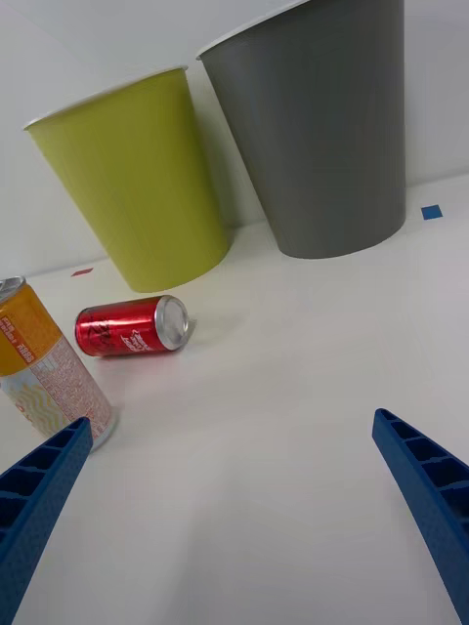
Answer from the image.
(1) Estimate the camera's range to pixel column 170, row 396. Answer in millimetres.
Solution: approx. 312 millimetres
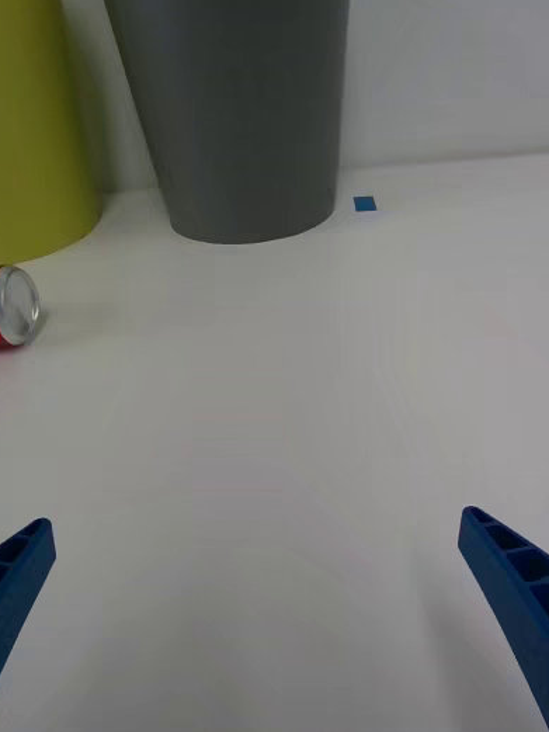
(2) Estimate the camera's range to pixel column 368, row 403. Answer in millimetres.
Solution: approx. 288 millimetres
